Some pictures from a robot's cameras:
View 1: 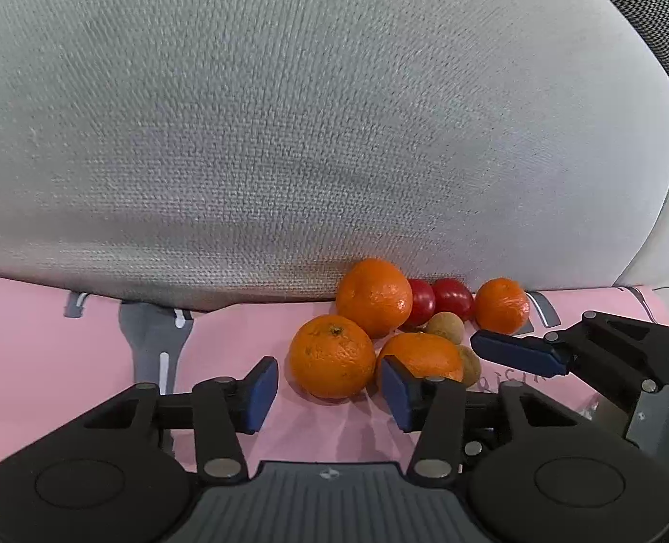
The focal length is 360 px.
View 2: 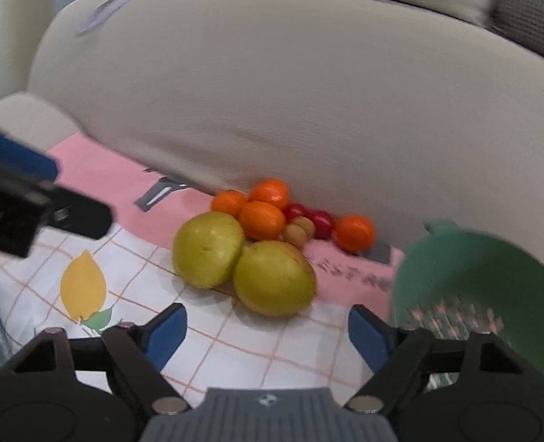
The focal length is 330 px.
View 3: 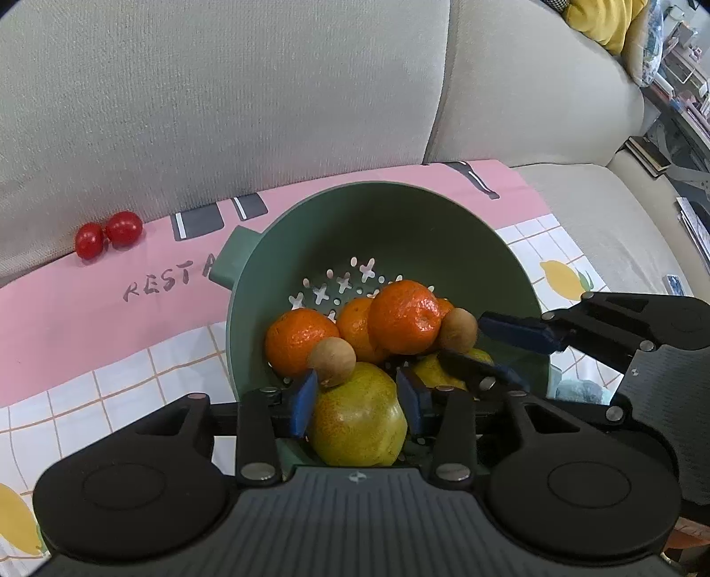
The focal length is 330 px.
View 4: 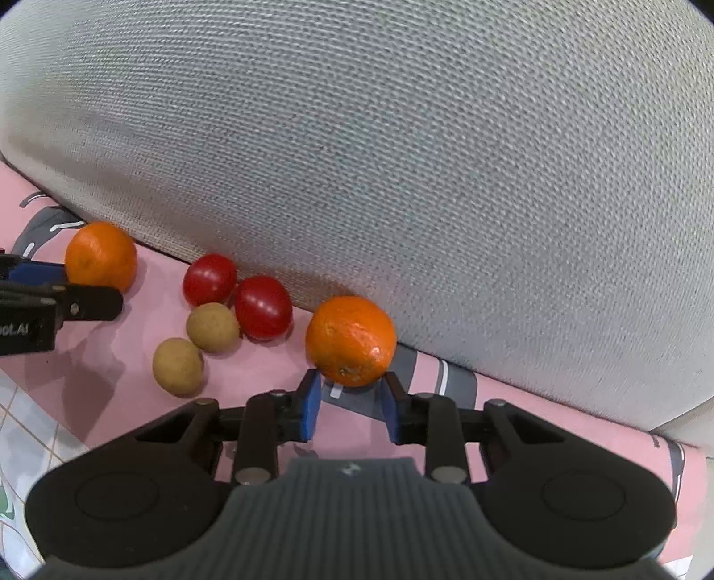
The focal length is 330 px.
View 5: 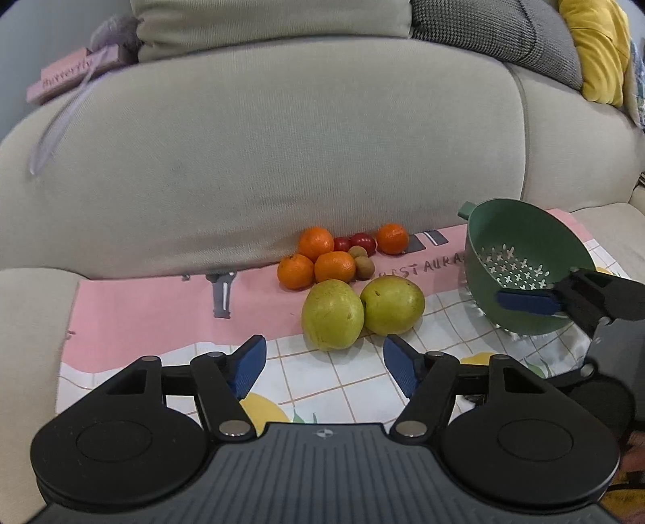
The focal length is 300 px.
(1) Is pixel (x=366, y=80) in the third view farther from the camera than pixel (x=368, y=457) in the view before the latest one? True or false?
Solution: true
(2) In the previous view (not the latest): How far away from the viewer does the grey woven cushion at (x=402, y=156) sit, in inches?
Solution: around 4.1 inches
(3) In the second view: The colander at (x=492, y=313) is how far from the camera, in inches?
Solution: around 10.3 inches
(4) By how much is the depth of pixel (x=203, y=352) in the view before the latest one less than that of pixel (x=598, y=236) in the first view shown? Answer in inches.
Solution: 5.0 inches
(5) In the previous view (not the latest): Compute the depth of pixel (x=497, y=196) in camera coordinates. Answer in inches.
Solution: around 4.0 inches
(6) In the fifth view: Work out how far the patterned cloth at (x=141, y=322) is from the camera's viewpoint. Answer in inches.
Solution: around 11.5 inches
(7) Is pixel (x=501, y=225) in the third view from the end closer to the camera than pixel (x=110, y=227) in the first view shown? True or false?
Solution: false
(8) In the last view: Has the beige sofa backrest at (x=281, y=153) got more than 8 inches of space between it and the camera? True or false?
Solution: true
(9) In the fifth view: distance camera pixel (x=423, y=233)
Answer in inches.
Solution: around 17.1 inches
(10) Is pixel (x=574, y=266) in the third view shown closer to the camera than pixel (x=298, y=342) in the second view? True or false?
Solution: false
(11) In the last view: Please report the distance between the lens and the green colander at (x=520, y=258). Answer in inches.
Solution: around 14.7 inches
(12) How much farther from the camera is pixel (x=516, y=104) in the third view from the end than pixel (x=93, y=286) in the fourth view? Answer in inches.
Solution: 9.6 inches
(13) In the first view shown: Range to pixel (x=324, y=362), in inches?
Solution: around 6.3 inches
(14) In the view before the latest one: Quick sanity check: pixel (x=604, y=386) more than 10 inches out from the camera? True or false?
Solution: false
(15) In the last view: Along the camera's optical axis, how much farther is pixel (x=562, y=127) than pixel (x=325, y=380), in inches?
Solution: around 6.0 inches
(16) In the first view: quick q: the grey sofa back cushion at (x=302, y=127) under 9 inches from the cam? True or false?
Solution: true
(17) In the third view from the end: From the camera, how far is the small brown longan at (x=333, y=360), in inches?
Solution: around 6.5 inches
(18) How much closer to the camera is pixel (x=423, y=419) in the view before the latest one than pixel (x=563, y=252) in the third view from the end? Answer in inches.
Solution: 9.6 inches
